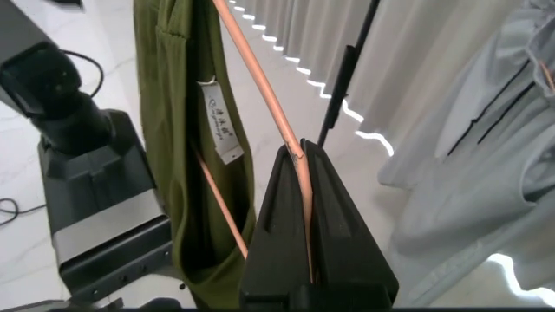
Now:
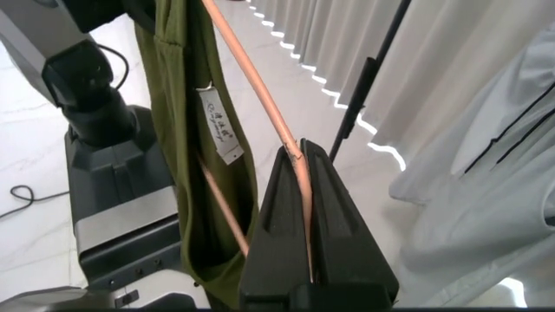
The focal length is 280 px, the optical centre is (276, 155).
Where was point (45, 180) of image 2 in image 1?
[30, 191]
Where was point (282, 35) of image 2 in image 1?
[263, 28]
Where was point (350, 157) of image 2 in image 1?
[338, 146]
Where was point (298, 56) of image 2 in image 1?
[281, 48]
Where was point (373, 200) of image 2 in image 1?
[363, 188]
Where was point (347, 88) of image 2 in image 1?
[331, 78]
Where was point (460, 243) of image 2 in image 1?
[447, 225]
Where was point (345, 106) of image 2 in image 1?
[329, 95]
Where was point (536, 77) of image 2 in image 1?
[511, 55]
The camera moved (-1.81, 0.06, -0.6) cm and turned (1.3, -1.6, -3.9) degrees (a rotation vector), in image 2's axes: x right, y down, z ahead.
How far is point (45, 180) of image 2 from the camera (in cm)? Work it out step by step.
Same point in image 1: (30, 191)
Lens distortion: too large to triangulate
Estimated depth ≈ 117.2 cm
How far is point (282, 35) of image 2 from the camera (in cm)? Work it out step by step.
Same point in image 1: (263, 28)
Lens distortion: small
Corrected for the turn = (263, 28) rotated by (-1.3, 1.6, 3.9) degrees = (279, 35)
Shift in x = 279 - 282 = -3 px, too small to triangulate
Estimated depth ≈ 235.6 cm
